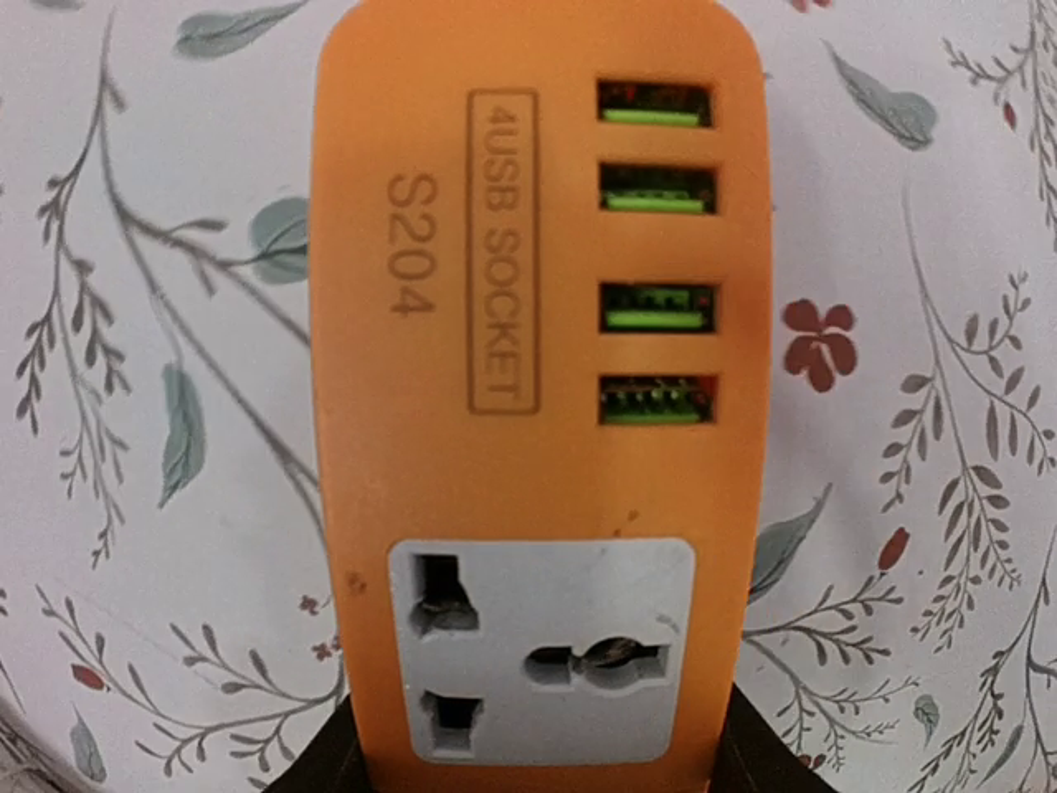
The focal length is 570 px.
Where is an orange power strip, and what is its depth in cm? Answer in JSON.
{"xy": [540, 185], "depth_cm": 5.3}
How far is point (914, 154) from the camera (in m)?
0.08
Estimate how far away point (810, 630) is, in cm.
9.8
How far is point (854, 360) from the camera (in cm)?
9.0
